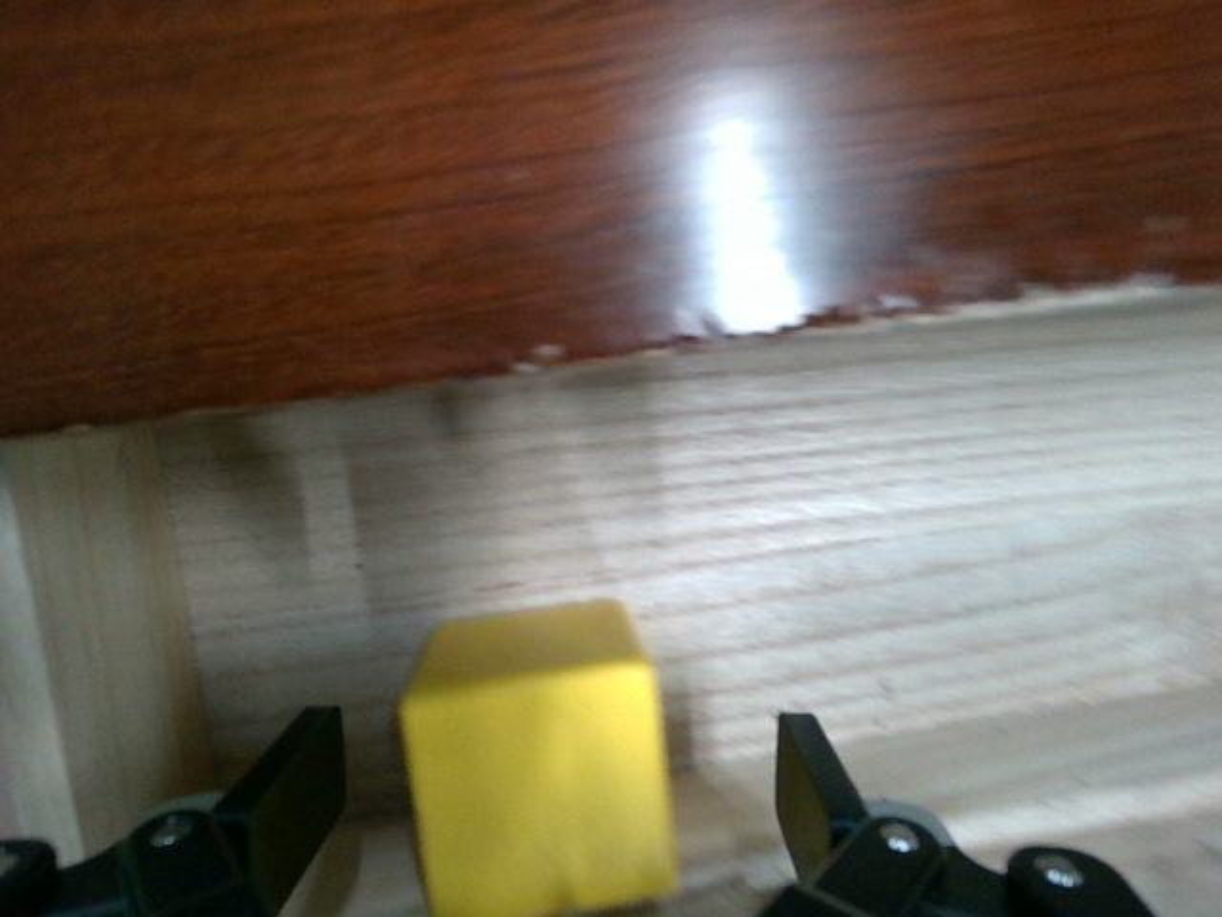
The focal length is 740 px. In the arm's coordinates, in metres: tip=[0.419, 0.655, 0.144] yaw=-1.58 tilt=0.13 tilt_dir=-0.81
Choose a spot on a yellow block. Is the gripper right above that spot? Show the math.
Yellow block: pixel (531, 707)
Going straight down, the gripper lands at: (567, 730)
Offset right in the picture: about -0.007 m
Offset up in the picture: about 0.012 m
Picture right, in the arm's axes = (cos(yaw), sin(yaw)) = (cos(-1.58), sin(-1.58)) = (-0.009, -1.000)
Picture up, in the arm's axes = (-sin(yaw), cos(yaw)) = (1.000, -0.009)
Move = offset right * picture right + offset up * picture up = -0.007 * (-0.009, -1.000) + 0.012 * (1.000, -0.009) = (0.012, 0.007) m
Goal = tip + move = (0.419, 0.655) + (0.012, 0.007) = (0.431, 0.662) m
Length of the move = sqrt(0.012^2 + 0.007^2) = 0.014 m
Lined up (within 0.02 m)? 0.014 < 0.02, so yes
